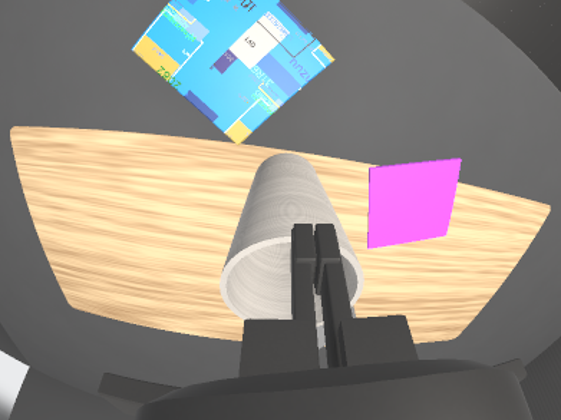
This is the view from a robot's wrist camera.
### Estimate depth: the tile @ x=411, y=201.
I'd estimate 22.4 cm.

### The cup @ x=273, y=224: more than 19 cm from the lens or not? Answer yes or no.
No

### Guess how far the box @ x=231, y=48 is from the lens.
13.1 cm, roughly.

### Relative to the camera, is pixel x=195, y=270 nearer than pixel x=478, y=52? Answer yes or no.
No

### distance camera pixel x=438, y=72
16.8 cm from the camera.

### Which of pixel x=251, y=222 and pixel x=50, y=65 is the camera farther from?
Pixel x=50, y=65, it's more distant.

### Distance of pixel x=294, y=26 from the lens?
I'd say 12.6 cm.

